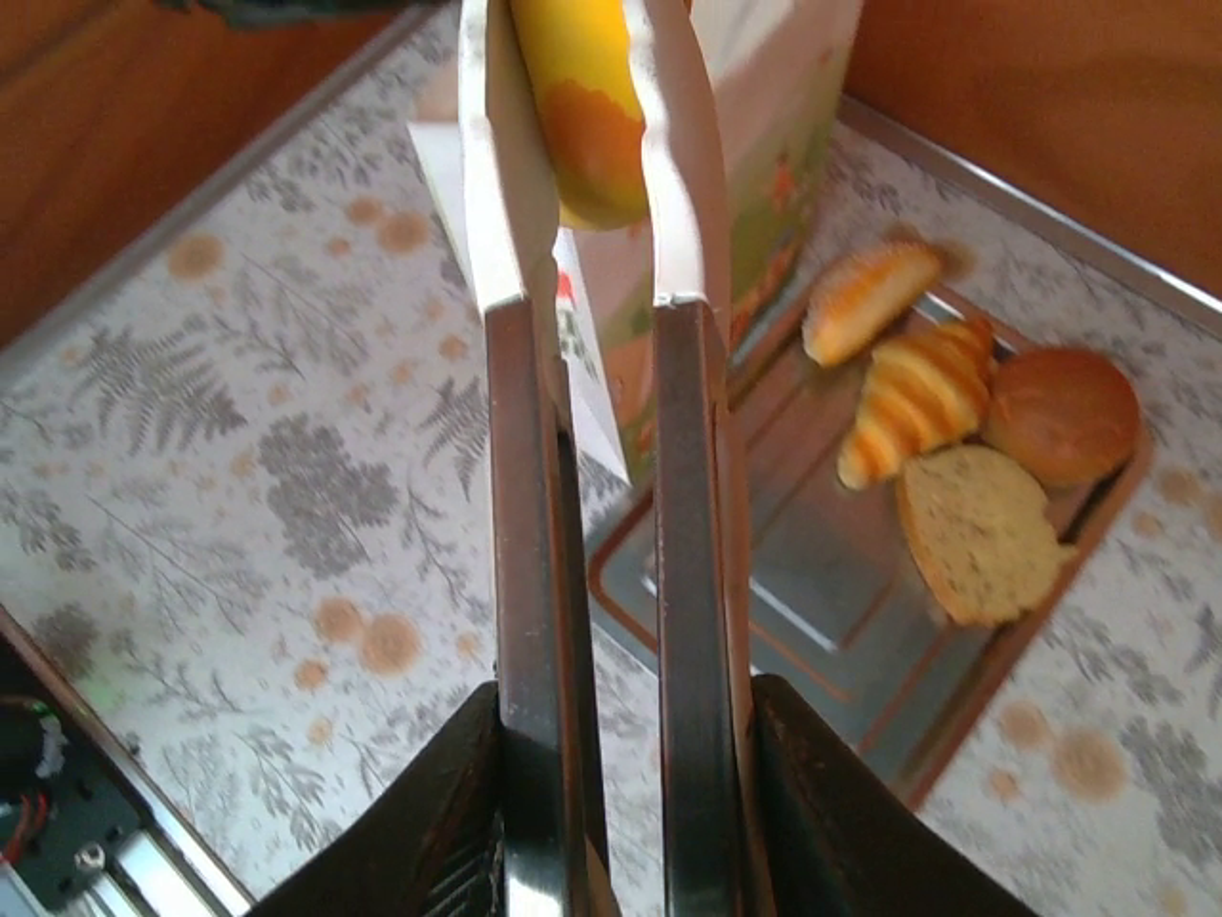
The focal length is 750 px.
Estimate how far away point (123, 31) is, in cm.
55.4
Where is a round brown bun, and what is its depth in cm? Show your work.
Position in the image: (1062, 419)
Edge pixels: (1060, 348), (1060, 486)
Span in the image = 486 - 348 = 138 px
Real span ≈ 9.0 cm
Depth = focal length · real span / span in the image = 750 · 9.0 / 138 = 48.9 cm
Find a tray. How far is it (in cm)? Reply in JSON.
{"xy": [846, 619], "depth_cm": 48.1}
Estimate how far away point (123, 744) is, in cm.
48.0
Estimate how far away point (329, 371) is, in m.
0.562
